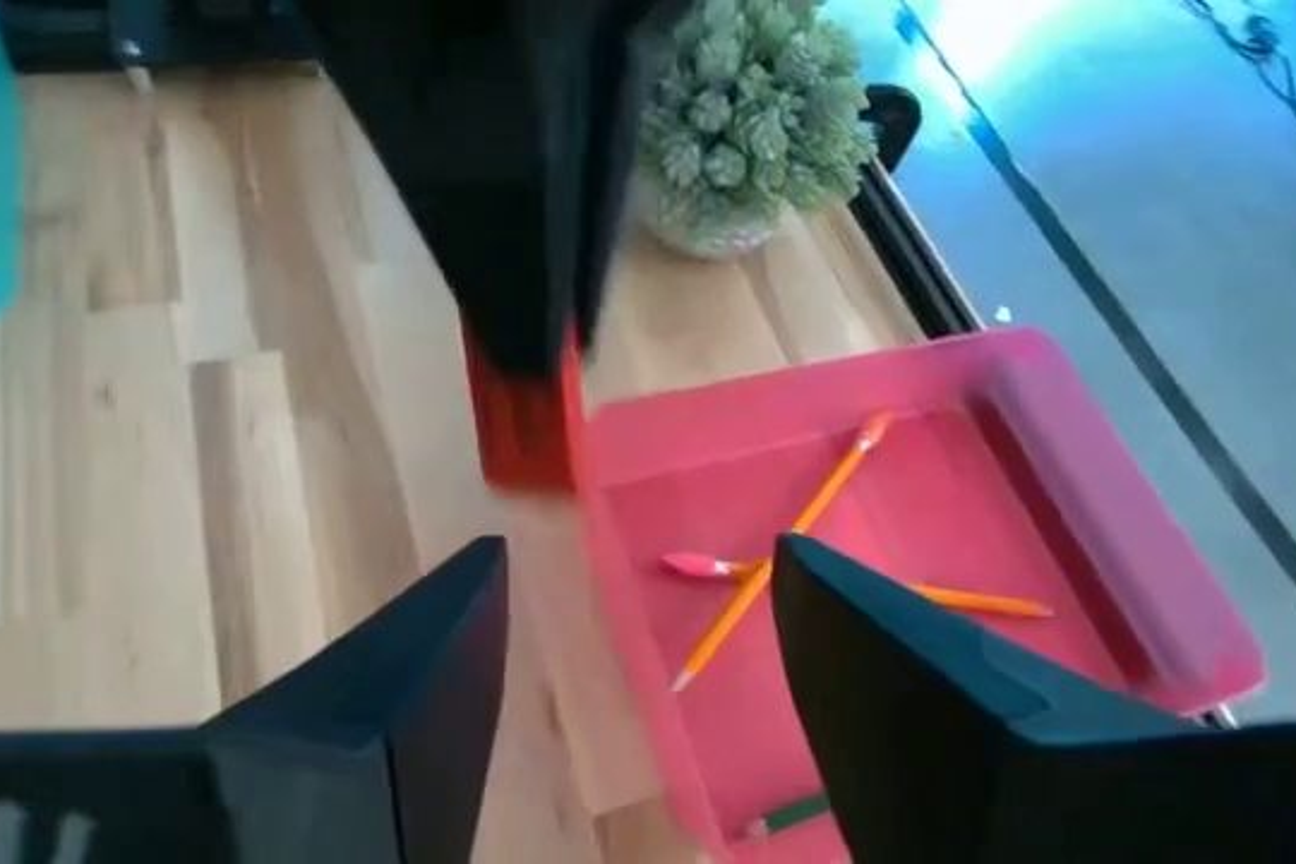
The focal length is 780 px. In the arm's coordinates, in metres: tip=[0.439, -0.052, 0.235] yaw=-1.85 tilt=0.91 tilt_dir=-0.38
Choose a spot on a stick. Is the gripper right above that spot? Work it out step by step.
Stick: at (522, 421)
Going straight down, the gripper lands at: (518, 789)
Gap right in the picture ≈ -0.017 m
Gap up in the picture ≈ 0.040 m
Picture right, in the arm's axes = (cos(yaw), sin(yaw)) = (cos(-1.85), sin(-1.85)) = (-0.276, -0.961)
Picture up, in the arm's axes = (-sin(yaw), cos(yaw)) = (0.961, -0.276)
Move = gap right · picture right + gap up · picture up = -0.017 · (-0.276, -0.961) + 0.040 · (0.961, -0.276) = (0.043, 0.005) m
Goal = tip + move = (0.439, -0.052) + (0.043, 0.005) = (0.482, -0.047) m
Length of the move = √(0.043² + 0.005²) = 0.043 m
Lined up (within 0.02 m)? 0.043 ≥ 0.02, so no
